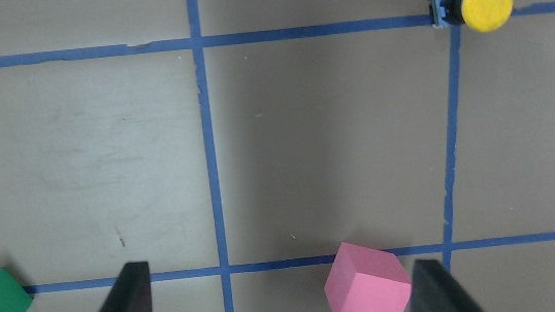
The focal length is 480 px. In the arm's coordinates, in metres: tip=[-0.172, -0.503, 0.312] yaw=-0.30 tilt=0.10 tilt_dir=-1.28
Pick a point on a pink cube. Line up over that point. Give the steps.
Pink cube: at (367, 285)
Spot straight below the gripper: (248, 102)
Gap right in the image ≈ 0.110 m
Gap up in the image ≈ -0.170 m
Image right, in the arm's axes = (cos(yaw), sin(yaw)) = (cos(-0.30), sin(-0.30)) = (0.955, -0.296)
Image up, in the arm's axes = (-sin(yaw), cos(yaw)) = (0.296, 0.955)
Move = gap right · image right + gap up · image up = 0.110 · (0.955, -0.296) + (-0.170) · (0.296, 0.955) = (0.055, -0.195) m
Target = tip + move = (-0.172, -0.503) + (0.055, -0.195) = (-0.117, -0.698) m
Distance to move = √(0.055² + (-0.195)²) = 0.203 m
Lined up before the move (within 0.02 m)? 0.203 ≥ 0.02, so no
